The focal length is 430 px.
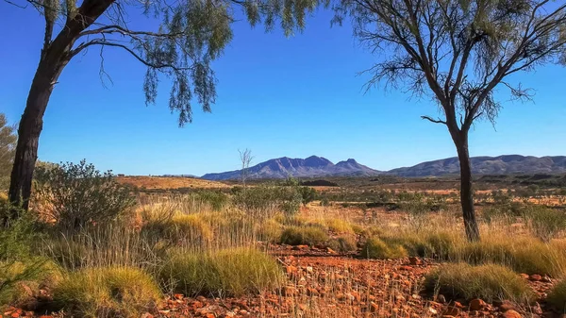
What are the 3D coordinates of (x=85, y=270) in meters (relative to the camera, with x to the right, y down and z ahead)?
(-2.50, 1.41, 5.46)

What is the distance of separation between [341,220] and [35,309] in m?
10.9

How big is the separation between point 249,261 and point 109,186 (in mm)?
4884

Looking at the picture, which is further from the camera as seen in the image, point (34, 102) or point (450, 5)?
point (450, 5)

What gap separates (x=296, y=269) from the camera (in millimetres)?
6879

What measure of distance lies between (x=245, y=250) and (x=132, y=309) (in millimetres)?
2073

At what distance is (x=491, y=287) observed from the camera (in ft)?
19.7

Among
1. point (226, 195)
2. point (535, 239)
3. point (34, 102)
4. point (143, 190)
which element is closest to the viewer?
point (34, 102)

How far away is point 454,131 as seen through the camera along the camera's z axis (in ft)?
33.3

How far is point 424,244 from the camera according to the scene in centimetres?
996

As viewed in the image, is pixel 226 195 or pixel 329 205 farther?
pixel 329 205

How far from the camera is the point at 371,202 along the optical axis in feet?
127

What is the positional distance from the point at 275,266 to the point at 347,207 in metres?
27.8

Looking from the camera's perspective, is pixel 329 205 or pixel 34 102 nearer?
pixel 34 102

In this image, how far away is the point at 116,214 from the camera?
9.50 m

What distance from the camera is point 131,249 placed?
695 cm

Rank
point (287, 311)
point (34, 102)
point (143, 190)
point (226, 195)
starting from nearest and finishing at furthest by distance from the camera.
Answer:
point (287, 311) → point (34, 102) → point (226, 195) → point (143, 190)

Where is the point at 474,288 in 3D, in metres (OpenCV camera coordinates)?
(2.63, 1.78, 5.92)

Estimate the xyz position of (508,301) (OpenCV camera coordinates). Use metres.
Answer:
(2.94, 1.85, 5.61)

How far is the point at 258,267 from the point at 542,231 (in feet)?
29.7

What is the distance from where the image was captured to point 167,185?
67000 millimetres

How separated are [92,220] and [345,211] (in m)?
18.3

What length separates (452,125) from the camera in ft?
33.3
